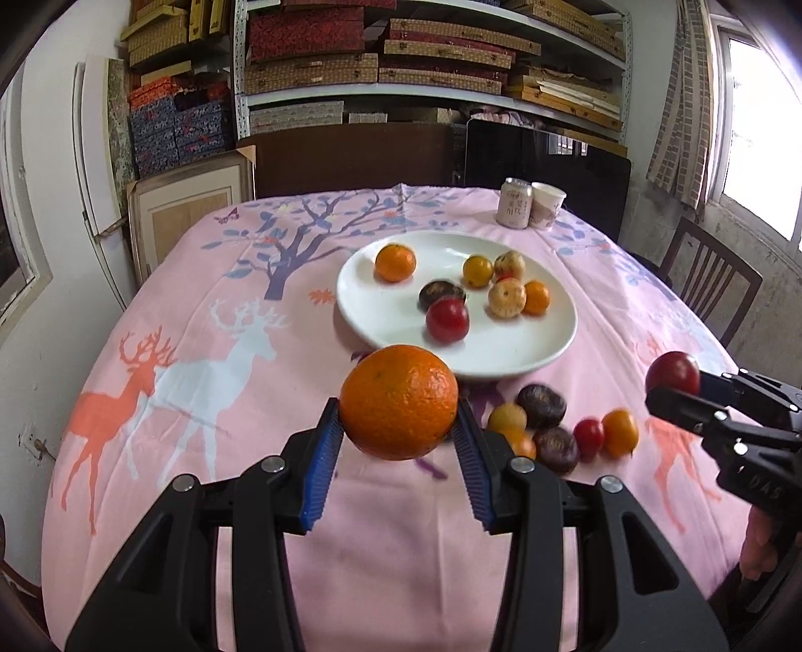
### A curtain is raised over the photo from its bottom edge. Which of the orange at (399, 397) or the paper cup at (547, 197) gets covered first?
the orange

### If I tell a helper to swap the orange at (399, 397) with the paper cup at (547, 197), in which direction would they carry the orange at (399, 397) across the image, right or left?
right

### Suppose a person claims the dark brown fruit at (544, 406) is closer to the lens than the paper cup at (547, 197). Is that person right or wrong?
right

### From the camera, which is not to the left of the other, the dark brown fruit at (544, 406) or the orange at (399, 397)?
the dark brown fruit

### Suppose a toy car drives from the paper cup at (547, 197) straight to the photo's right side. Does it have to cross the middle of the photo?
no

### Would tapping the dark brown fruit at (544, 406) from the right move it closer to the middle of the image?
yes

